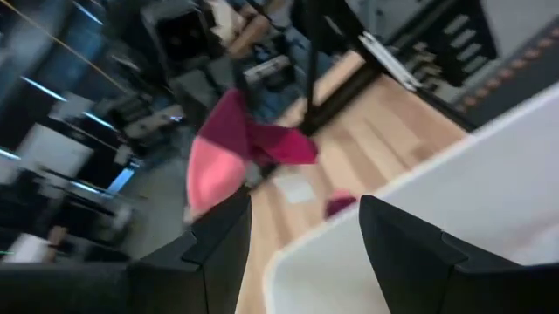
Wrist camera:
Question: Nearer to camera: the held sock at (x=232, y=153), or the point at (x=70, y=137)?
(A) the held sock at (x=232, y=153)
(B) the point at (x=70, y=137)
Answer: (A) the held sock at (x=232, y=153)

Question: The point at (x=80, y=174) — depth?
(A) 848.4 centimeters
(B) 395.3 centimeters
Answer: (B) 395.3 centimeters

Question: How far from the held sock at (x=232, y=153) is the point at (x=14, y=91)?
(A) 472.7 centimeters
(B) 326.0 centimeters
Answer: (A) 472.7 centimeters

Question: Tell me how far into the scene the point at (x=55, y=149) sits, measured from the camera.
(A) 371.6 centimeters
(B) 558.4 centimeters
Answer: (A) 371.6 centimeters

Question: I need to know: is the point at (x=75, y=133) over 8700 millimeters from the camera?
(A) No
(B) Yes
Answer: (A) No

